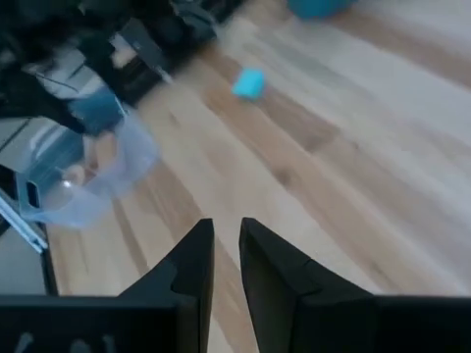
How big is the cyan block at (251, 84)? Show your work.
Physical size ≈ 3.4 cm
Endpoints: (236, 80), (263, 87)
Apparent size = √((263 − 236)² + (87 − 80)²) = 28 px
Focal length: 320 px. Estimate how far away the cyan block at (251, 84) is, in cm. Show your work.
Depth = focal length × physical size ÷ apparent size = 320 × 3.4 ÷ 28 = 38.9 cm
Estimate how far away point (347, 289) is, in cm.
6.1
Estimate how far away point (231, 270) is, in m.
0.321
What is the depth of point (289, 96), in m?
0.374
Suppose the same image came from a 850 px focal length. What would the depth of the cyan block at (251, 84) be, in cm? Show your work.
Depth = focal length × physical size ÷ apparent size = 850 × 3.4 ÷ 28 = 103.2 cm
